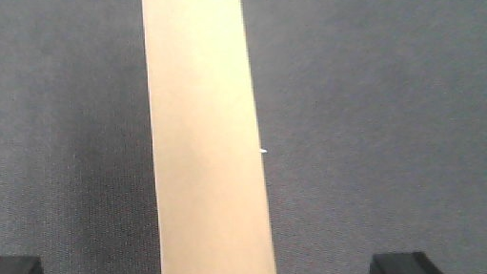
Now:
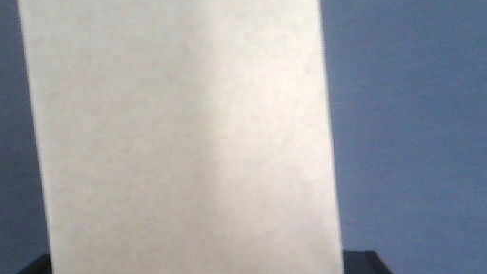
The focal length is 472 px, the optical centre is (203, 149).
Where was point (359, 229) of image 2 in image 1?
[383, 240]
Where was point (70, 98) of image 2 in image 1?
[210, 70]
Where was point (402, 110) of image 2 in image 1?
[407, 155]
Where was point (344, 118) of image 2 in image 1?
[364, 160]
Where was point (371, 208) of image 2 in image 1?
[390, 225]
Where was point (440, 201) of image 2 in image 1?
[445, 222]
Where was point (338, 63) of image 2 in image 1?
[357, 123]
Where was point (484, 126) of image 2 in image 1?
[473, 167]
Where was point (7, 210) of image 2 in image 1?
[132, 216]
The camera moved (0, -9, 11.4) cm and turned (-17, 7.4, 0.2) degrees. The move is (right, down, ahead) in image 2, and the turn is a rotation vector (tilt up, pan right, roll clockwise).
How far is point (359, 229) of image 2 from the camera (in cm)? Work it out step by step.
Match in image 1: (383, 240)
Lens distortion: small
Without the rotation = (383, 240) rotated by (17, -7.4, -0.2) degrees = (314, 97)
Shift in y = 97 - 229 = -132 px
Pixels from centre = 97 - 149 = -52 px
Depth = (focal length * move down - pixels from centre * move ahead) / shift = (472 * (-9) - (-52) * 11.4) / (-132) = (-4248 - (-592.8)) / (-132) = -3655.2 / (-132) = 27.7 cm
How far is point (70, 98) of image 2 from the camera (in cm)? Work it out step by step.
Match in image 1: (210, 70)
Lens distortion: small
Without the rotation = (210, 70) rotated by (17, -7.4, -0.2) degrees = (145, -88)
Shift in y = -88 - 98 = -186 px
Pixels from centre = -88 - 149 = -237 px
Depth = (focal length * move down - pixels from centre * move ahead) / shift = (472 * (-9) - (-237) * 11.4) / (-186) = (-4248 - (-2701.8)) / (-186) = -1546.2 / (-186) = 8.3 cm
